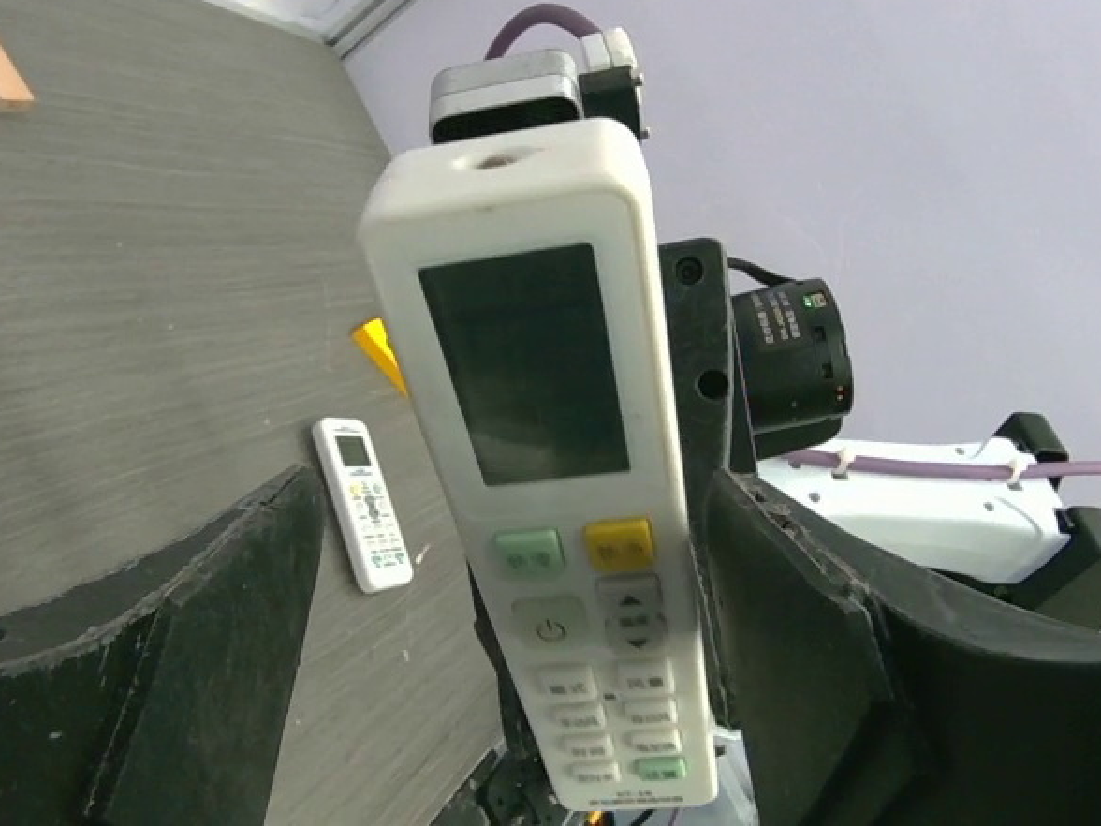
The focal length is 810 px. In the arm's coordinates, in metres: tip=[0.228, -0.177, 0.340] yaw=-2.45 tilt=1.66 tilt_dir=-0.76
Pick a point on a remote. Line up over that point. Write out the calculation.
Remote: at (504, 225)
Where the gripper would land: left of the picture
Error right in the picture: about -0.048 m (measured in the arm's xy plane; from this camera angle, the point appears right of the landing spot)
Error up in the picture: about -0.013 m
Picture right, in the arm's axes = (cos(yaw), sin(yaw)) = (cos(-2.45), sin(-2.45)) = (-0.770, -0.638)
Picture up, in the arm's axes = (-sin(yaw), cos(yaw)) = (0.638, -0.770)
Move = error right * picture right + error up * picture up = -0.048 * (-0.770, -0.638) + (-0.013) * (0.638, -0.770) = (0.029, 0.041) m
Target = tip + move = (0.228, -0.177) + (0.029, 0.041) = (0.257, -0.136) m
Length of the move = sqrt(0.029^2 + 0.041^2) = 0.050 m
Lined up to begin with (within 0.02 m)? 0.050 >= 0.02, so no
